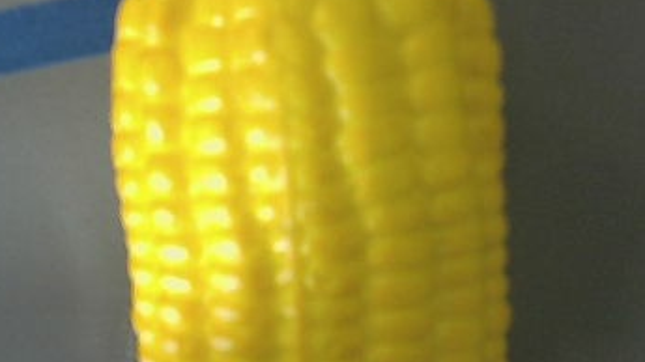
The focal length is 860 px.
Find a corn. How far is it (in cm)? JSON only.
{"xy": [309, 90], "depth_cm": 9.5}
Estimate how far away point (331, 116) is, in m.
0.096
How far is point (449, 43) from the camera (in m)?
0.100
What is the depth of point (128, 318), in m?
0.154
